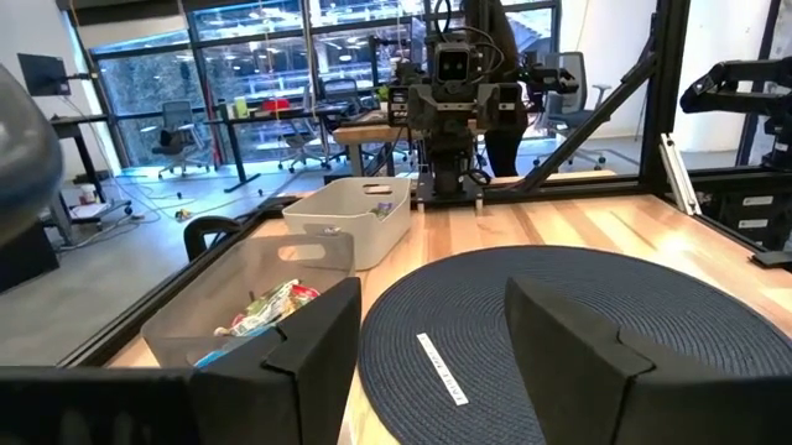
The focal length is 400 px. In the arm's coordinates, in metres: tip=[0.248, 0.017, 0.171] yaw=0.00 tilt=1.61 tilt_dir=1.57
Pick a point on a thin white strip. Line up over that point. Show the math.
Thin white strip: pixel (441, 368)
Going straight down, the gripper lands: below the image
Offset right in the image ≈ 0.009 m
Offset up in the image ≈ 0.201 m
Image right, in the arm's axes = (cos(yaw), sin(yaw)) = (cos(0.00), sin(0.00)) = (1.000, 0.000)
Image up, in the arm's axes = (-sin(yaw), cos(yaw)) = (0.000, 1.000)
Move = offset right × image right + offset up × image up = 0.009 × (1.000, 0.000) + 0.201 × (0.000, 1.000) = (0.009, 0.201) m
Goal = tip + move = (0.248, 0.017) + (0.009, 0.201) = (0.257, 0.218) m
Length of the move = √(0.009² + 0.201²) = 0.201 m
Lined up before the move (within 0.02 m)? 0.201 ≥ 0.02, so no
